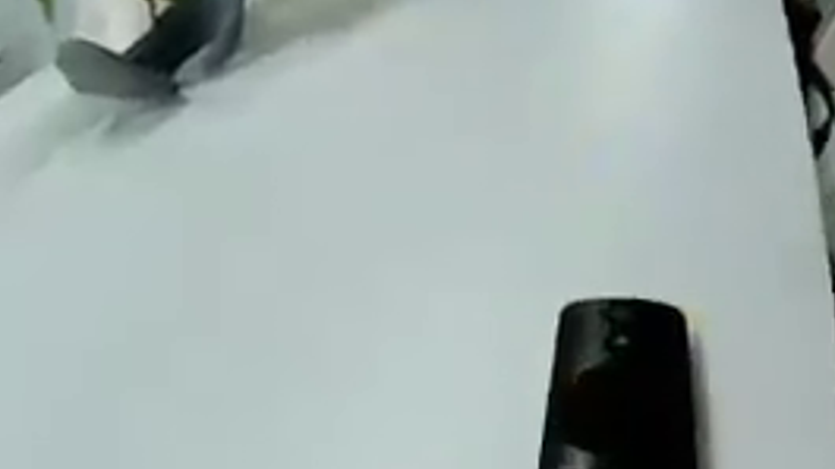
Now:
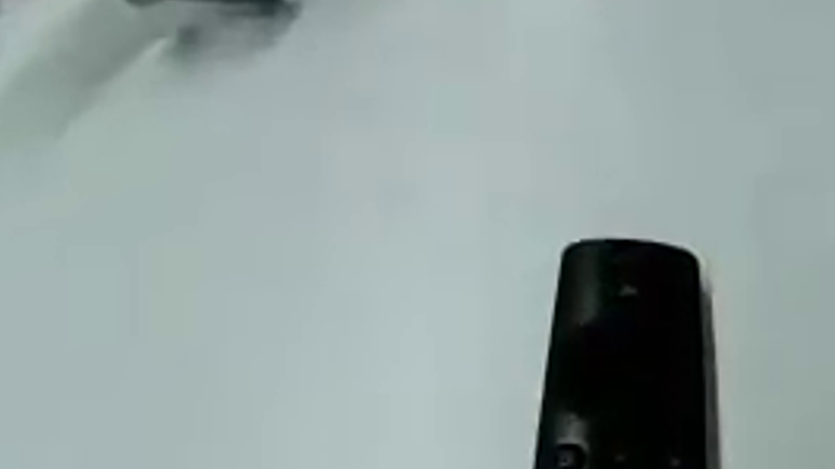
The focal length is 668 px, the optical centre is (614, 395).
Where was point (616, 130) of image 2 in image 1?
[261, 199]
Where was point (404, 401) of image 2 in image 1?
[52, 357]
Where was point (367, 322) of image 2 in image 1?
[65, 314]
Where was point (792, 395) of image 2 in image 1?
[207, 375]
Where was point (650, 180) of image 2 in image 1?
[248, 234]
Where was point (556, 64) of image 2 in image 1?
[274, 152]
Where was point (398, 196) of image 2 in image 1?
[126, 242]
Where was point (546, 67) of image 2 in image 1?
[266, 154]
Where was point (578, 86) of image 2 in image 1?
[270, 168]
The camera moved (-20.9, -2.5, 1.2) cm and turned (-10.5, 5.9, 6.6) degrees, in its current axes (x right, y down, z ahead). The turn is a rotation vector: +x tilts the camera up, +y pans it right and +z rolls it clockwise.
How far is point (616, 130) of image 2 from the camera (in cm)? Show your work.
Same point in image 1: (261, 199)
Lens distortion: too large to triangulate
Depth by eye ≈ 22.7 cm
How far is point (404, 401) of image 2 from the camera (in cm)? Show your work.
Same point in image 1: (52, 357)
Lens distortion: too large to triangulate
Depth by eye ≈ 16.9 cm
